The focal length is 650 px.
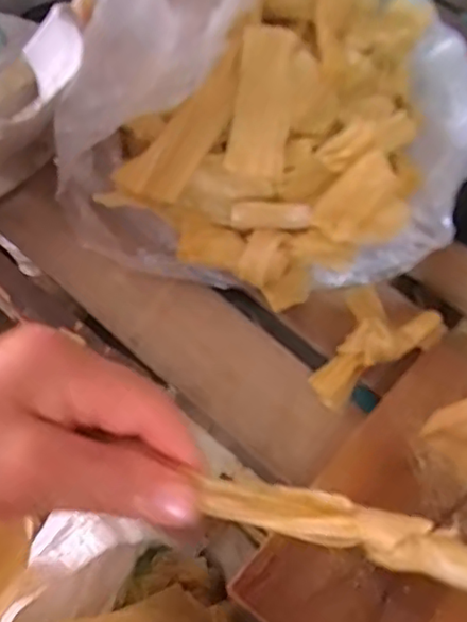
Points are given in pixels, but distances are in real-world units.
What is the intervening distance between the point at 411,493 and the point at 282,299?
0.123 m

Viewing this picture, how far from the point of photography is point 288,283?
375 millimetres

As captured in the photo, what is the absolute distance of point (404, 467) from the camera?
13.10 inches

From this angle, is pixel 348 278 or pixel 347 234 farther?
pixel 348 278

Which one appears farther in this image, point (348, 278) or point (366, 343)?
point (348, 278)

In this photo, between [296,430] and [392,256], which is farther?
[392,256]

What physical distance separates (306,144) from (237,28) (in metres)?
0.089

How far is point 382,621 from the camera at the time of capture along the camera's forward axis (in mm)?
301

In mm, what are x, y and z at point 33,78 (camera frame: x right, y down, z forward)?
(-126, -147, 408)

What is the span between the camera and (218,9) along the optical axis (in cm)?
38.9

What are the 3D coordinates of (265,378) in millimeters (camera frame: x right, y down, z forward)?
(18, 38, 362)

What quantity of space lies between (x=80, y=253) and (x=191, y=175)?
8.2 cm

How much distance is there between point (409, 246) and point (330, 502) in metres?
0.188

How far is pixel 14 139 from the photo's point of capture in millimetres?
404

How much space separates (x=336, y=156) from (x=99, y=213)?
14.3cm

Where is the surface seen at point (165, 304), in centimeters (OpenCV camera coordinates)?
(-4.0, -0.4, 37.8)

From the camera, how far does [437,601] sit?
0.308 m

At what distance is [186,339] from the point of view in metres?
0.372

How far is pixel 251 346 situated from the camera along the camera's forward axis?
37.1cm

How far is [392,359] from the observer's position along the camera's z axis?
352 mm

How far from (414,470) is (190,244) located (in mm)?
168
